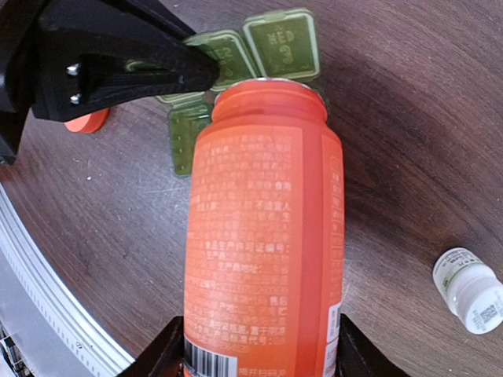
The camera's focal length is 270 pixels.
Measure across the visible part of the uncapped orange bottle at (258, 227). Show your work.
Real size ≈ 4.7 cm
Edges: (188, 226), (344, 230)
Size in pixels = √((344 - 188)² + (230 - 226)²) = 156 px
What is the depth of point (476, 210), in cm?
11.7
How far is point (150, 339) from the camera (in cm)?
20.9
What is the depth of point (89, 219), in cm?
21.3
